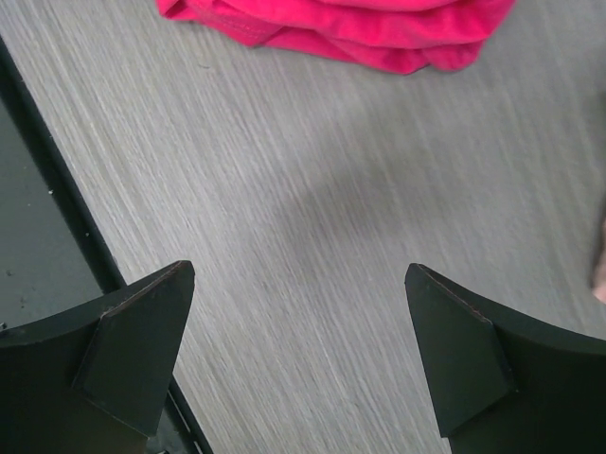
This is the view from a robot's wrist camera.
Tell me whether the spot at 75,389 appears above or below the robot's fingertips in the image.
The spot at 75,389 appears below the robot's fingertips in the image.
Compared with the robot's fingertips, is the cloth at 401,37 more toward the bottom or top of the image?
The cloth at 401,37 is nearer the top of the image than the robot's fingertips.
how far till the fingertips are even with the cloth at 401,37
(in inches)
4 inches along the approach axis.
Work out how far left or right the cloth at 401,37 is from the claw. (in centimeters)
5 centimeters to the right, roughly.
